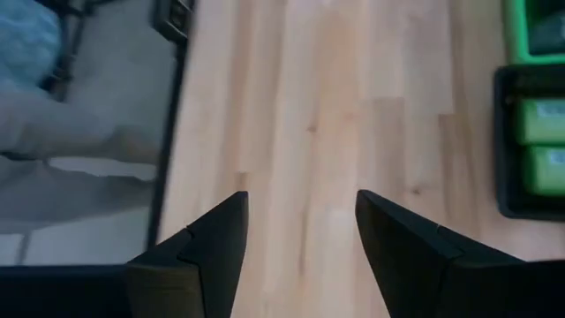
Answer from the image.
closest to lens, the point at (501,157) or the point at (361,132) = The point at (501,157).
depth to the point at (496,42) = 264 mm.
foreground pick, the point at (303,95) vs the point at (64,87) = The point at (303,95).
